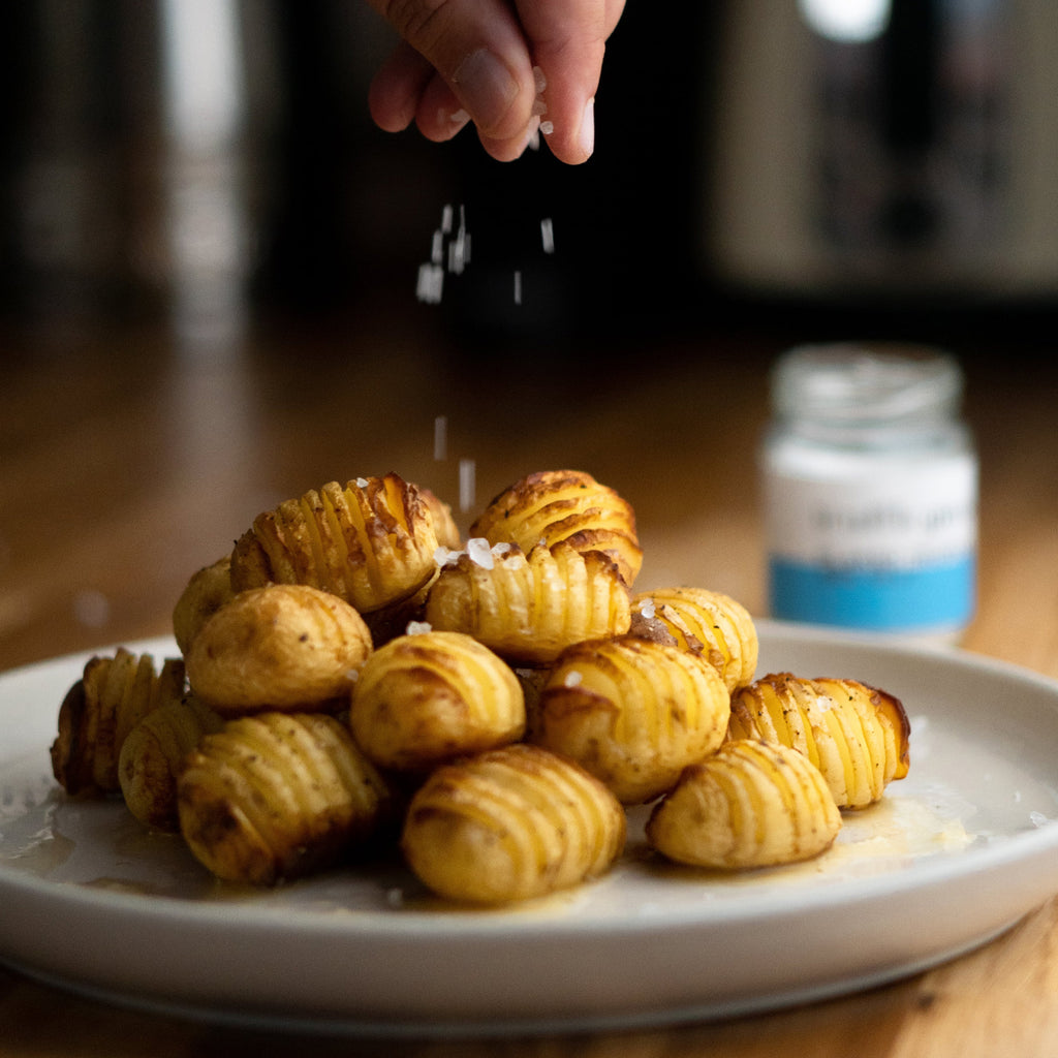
**How wide is the glass jar from the gripper's point of view?
1) 0.013 metres 2) 0.039 metres 3) 0.068 metres 4) 0.022 metres**
3

**Edge to edge, how wide is the jar label?
1) 0.091 metres 2) 0.065 metres**
2

**Report the longest visible dimension of the pile of potatoes.
1) 0.258 metres 2) 0.363 metres 3) 0.183 metres 4) 0.512 metres**
3

